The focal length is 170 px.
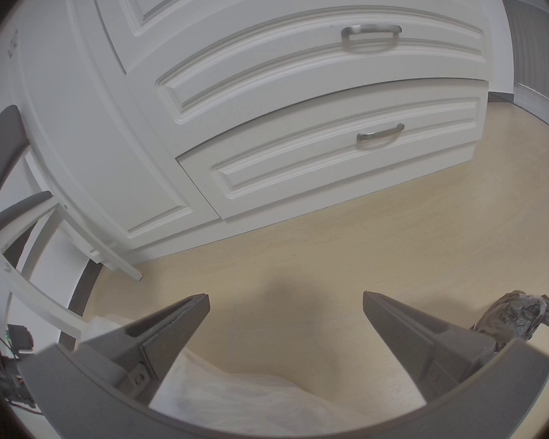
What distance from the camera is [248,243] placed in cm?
44.3

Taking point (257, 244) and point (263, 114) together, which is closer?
point (263, 114)

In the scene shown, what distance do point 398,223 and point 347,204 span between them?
0.134m

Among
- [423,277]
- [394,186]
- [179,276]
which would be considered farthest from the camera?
[179,276]

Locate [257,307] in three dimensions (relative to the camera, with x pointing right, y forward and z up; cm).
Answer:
(-3.6, 31.5, -17.6)

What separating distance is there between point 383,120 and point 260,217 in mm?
356

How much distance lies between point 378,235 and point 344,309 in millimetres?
170

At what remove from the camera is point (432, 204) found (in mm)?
300

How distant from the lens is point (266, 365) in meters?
0.234

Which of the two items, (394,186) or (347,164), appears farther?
(394,186)

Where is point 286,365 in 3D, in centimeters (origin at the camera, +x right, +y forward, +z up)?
(1.8, 22.4, -24.1)

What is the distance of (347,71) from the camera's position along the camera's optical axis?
0.628 ft

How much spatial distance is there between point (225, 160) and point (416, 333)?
34.2cm

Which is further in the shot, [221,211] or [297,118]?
[221,211]

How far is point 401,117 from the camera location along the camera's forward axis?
0.807 feet

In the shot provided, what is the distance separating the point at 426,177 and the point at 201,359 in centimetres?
70.4

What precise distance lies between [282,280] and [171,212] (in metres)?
0.323

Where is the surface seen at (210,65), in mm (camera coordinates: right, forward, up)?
(-98, 183, 227)

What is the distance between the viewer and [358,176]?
1.165 feet

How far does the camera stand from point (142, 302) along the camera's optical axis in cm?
42.6

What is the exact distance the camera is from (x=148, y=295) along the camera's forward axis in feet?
1.440

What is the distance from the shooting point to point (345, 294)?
0.270 meters

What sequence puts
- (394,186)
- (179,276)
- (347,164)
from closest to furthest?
1. (347,164)
2. (394,186)
3. (179,276)
